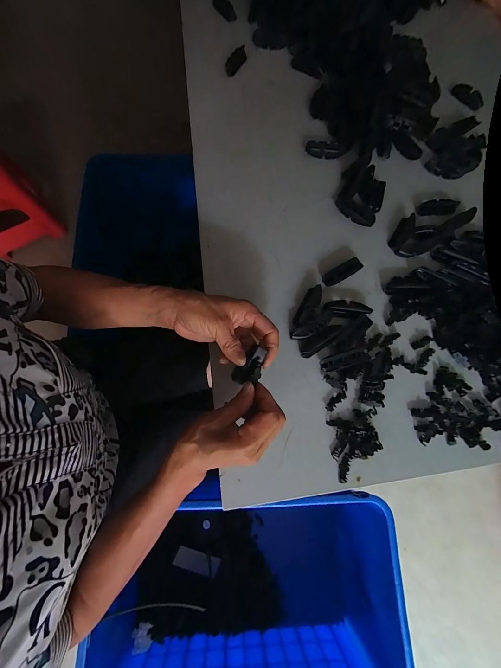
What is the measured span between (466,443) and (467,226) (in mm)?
361

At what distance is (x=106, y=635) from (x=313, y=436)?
31.55 inches

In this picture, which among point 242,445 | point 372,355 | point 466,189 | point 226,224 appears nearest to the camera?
point 242,445

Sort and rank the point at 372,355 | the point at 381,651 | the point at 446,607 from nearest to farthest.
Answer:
the point at 372,355, the point at 381,651, the point at 446,607

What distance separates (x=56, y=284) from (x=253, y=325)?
24.7 cm

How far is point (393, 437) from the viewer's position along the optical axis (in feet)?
1.172

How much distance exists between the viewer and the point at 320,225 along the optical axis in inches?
17.50

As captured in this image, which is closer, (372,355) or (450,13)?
(372,355)

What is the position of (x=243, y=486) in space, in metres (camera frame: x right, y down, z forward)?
(-0.008, 0.186, 0.323)

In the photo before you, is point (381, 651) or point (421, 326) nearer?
point (421, 326)

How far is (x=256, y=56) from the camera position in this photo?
0.571 metres

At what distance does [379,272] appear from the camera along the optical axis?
43.0cm

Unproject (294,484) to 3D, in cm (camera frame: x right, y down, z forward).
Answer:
(5.5, 18.7, 32.9)

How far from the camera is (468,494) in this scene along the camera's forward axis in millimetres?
888

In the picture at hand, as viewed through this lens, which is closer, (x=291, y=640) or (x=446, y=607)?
(x=291, y=640)

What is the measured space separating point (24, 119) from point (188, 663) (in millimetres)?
2046

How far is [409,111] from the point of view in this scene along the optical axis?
0.505 meters

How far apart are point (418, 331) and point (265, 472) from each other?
0.308m

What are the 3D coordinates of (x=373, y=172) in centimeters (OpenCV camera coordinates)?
(21.8, -28.6, 46.8)

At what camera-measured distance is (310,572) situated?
0.770 metres

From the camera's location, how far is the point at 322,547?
793 mm

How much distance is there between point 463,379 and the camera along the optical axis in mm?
382

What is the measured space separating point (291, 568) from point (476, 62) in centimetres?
147.8
